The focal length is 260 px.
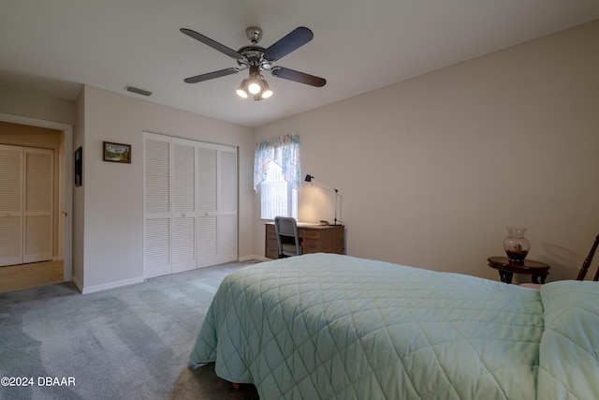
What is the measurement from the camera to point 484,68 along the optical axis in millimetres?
2568

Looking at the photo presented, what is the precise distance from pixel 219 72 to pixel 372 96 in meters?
2.04

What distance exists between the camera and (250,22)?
6.87 ft

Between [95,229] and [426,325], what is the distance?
151 inches

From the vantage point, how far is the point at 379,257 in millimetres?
3355

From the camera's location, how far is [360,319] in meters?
1.03

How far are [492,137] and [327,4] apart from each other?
6.37 ft

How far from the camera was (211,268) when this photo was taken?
4418 mm

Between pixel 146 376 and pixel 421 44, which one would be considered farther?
pixel 421 44

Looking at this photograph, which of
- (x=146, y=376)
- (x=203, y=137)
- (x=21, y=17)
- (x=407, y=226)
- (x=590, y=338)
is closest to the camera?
(x=590, y=338)

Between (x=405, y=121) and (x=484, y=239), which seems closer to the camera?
(x=484, y=239)

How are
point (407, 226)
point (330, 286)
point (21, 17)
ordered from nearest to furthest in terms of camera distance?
point (330, 286) < point (21, 17) < point (407, 226)

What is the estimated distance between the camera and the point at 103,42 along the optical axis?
7.77 feet

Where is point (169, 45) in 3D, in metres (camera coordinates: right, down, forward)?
(-1.18, -1.40, 2.41)

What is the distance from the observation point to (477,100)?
262 centimetres

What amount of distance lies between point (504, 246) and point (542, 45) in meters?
1.77

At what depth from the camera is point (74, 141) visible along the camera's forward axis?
376 centimetres

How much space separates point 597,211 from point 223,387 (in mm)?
3018

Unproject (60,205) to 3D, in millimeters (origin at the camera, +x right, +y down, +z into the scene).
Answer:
(-4466, 105, 4941)

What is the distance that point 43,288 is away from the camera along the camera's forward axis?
343 centimetres

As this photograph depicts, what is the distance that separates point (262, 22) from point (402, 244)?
2.68 meters

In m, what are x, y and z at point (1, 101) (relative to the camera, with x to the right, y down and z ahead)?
(-3.65, -1.20, 3.24)

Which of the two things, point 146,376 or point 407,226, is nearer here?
point 146,376
